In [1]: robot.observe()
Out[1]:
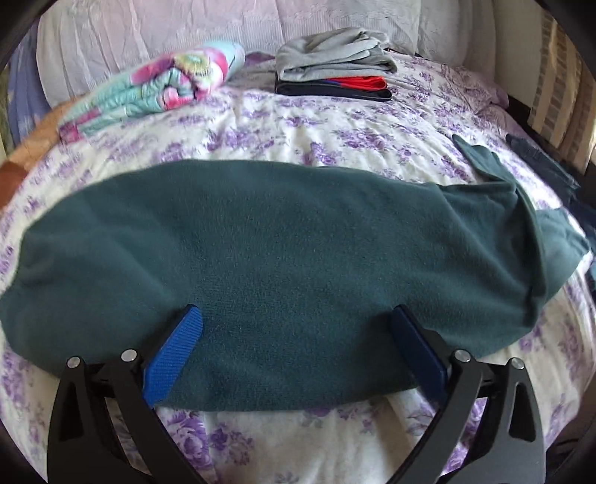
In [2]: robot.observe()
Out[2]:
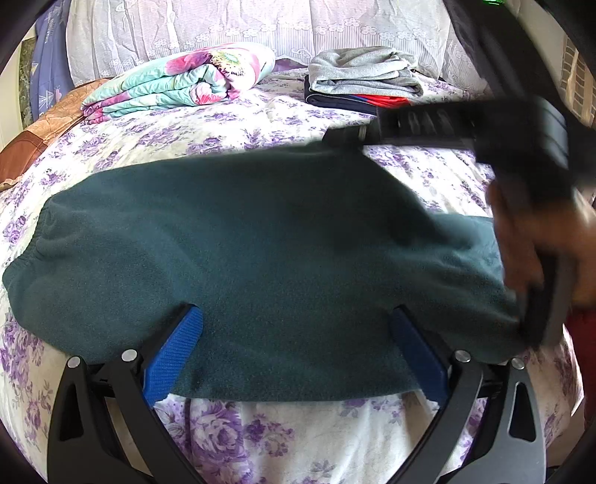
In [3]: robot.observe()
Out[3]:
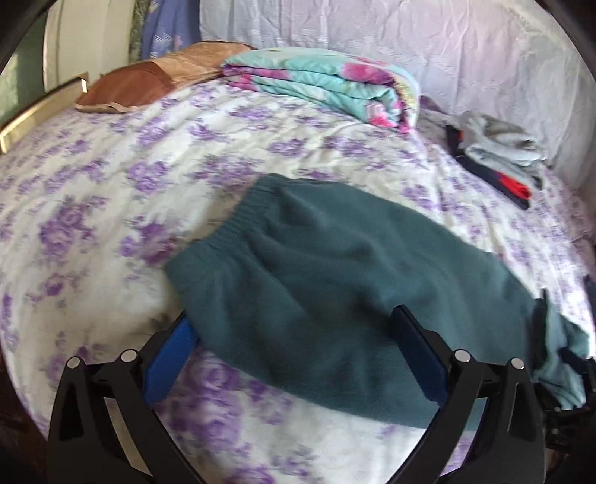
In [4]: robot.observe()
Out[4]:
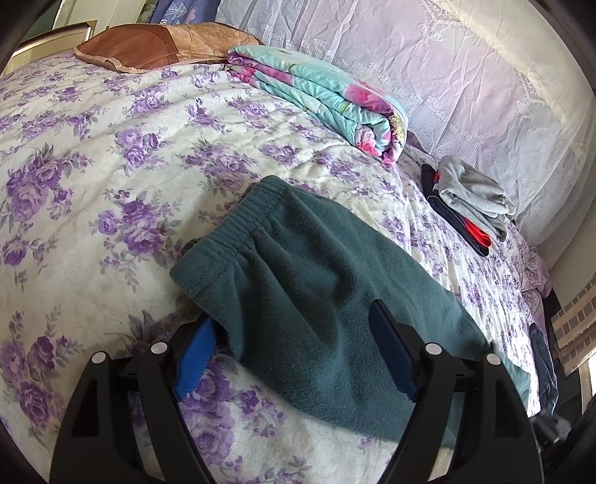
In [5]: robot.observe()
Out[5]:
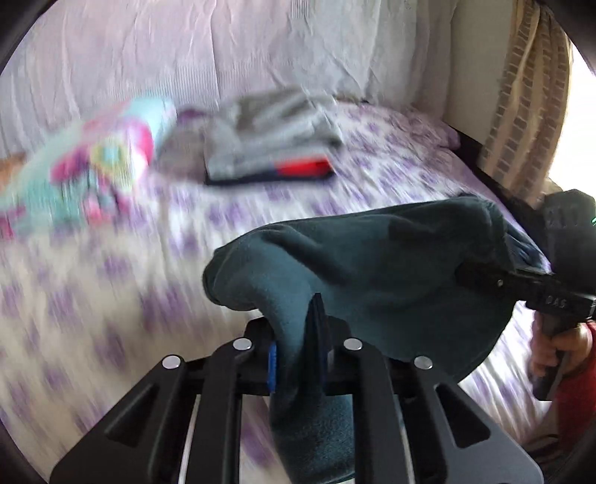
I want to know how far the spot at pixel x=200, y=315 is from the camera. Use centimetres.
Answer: 21.1
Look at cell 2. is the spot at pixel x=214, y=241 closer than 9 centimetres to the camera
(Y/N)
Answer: N
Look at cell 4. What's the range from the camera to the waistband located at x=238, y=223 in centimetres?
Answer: 11.7
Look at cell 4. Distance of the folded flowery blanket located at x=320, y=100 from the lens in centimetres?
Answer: 38.8
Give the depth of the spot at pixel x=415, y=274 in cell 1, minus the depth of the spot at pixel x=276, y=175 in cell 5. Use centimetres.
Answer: -29.0
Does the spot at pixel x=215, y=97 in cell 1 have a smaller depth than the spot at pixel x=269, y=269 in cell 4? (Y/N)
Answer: N
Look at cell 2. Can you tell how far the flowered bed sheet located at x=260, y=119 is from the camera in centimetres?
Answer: 30.4
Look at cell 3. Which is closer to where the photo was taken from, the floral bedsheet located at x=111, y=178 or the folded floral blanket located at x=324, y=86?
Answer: floral bedsheet
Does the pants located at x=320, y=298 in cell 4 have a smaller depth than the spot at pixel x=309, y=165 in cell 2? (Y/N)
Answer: Y
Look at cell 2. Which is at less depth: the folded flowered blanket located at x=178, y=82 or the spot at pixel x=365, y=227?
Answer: spot at pixel x=365, y=227
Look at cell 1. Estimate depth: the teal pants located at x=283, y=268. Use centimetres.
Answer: 11.1
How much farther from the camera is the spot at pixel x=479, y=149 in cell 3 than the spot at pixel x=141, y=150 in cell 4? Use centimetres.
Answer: 20.1
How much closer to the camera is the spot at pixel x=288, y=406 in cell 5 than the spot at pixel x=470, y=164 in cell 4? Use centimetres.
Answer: 53.7
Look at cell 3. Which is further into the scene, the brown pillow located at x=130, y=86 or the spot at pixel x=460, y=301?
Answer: brown pillow located at x=130, y=86
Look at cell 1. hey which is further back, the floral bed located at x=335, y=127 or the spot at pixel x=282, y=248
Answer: floral bed located at x=335, y=127
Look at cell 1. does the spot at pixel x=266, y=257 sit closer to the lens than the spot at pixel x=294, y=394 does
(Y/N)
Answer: N
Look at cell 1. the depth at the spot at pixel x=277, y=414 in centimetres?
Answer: 7.5
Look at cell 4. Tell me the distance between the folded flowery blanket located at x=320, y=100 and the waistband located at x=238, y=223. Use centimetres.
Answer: 39.4
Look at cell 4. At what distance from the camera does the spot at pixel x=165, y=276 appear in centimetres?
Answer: 9.7
